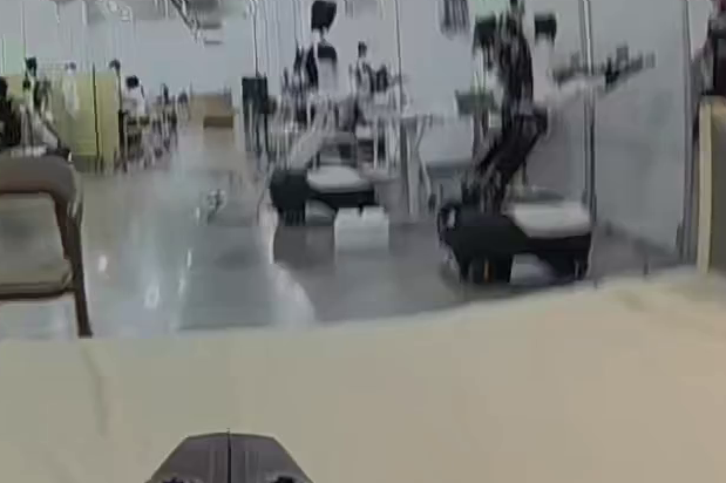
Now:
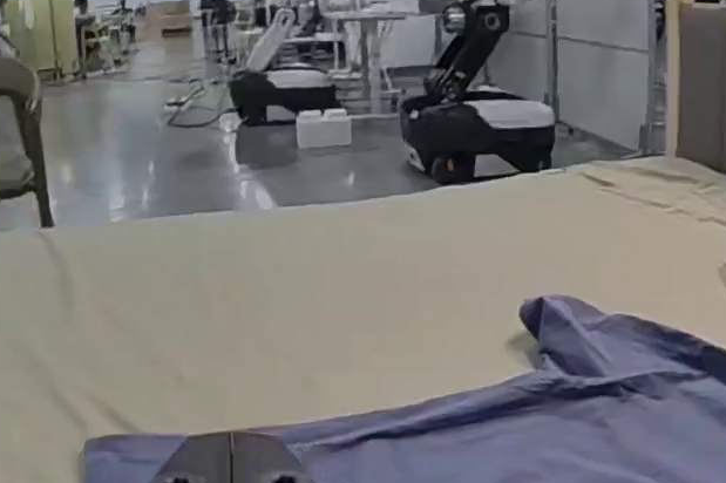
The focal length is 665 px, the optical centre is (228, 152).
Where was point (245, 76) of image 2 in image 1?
[285, 175]
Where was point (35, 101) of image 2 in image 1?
[76, 202]
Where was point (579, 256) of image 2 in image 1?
[605, 384]
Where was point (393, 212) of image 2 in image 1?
[422, 336]
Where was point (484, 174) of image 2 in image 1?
[520, 281]
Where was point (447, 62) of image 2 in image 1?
[485, 165]
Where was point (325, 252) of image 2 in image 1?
[355, 377]
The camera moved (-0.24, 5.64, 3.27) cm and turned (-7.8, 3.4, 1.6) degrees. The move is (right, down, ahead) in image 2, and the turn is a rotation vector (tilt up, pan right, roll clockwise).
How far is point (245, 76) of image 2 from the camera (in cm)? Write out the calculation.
In image 1: (285, 175)
Lens distortion: small
With the camera's turn undone = (285, 175) rotated by (7.8, -3.4, -1.6) degrees = (245, 83)
Parallax in y = 83 - 76 = 7 px, too small to triangulate
Estimated depth ≈ 446.8 cm
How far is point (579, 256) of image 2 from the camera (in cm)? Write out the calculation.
In image 1: (605, 384)
Lens distortion: too large to triangulate
Estimated depth ≈ 88.8 cm
